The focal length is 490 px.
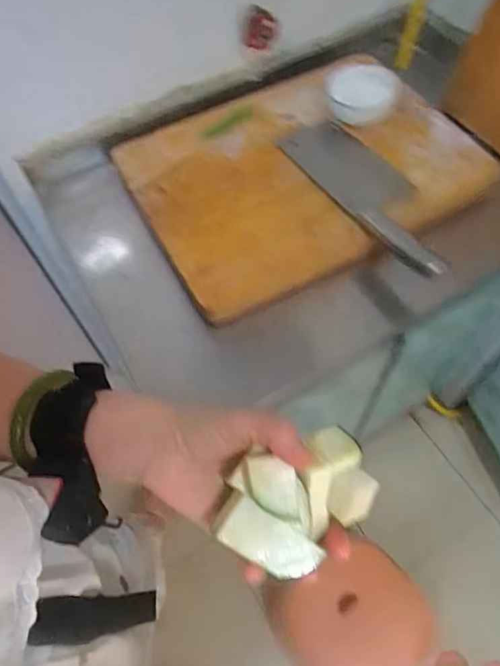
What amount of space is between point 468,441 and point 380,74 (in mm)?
977

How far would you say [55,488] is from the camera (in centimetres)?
28.4

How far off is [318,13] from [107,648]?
1.15 m

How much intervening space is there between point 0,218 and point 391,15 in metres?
2.00

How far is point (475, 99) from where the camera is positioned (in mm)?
807

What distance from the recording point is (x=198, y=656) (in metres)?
1.13

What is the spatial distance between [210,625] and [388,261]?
1008 mm

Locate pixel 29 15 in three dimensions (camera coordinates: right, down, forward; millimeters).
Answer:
(-302, -436, 671)

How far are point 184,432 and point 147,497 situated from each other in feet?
3.31

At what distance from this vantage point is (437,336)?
2.706 ft

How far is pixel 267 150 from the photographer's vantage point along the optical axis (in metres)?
0.69

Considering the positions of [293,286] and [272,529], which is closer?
[272,529]

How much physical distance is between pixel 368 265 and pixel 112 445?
400 millimetres

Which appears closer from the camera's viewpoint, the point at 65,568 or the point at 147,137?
the point at 65,568

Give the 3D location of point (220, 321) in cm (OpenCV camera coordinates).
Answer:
(-3.6, -1.4, 58.8)

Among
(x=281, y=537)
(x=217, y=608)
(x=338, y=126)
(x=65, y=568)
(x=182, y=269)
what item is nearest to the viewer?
(x=281, y=537)

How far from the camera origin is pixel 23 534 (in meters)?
0.25

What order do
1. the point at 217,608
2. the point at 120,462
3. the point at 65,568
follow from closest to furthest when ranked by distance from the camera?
1. the point at 120,462
2. the point at 65,568
3. the point at 217,608

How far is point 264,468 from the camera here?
25.7cm

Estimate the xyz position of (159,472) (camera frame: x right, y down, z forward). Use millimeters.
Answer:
(-54, 84, 291)

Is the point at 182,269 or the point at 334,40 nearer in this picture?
the point at 182,269

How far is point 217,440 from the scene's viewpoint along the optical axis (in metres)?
0.28

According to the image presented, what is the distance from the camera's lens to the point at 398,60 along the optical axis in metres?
0.87
